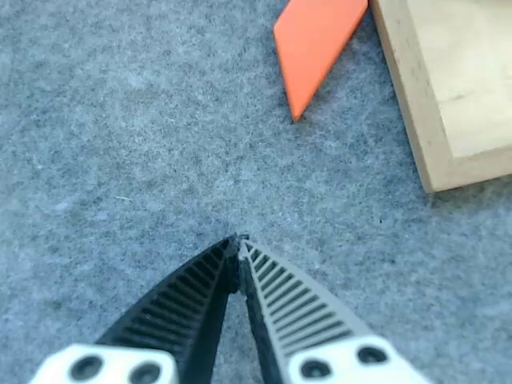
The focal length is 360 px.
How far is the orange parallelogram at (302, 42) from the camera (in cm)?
13.0
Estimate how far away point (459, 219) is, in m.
0.12
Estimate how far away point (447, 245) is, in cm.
12.4
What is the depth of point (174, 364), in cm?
7.3
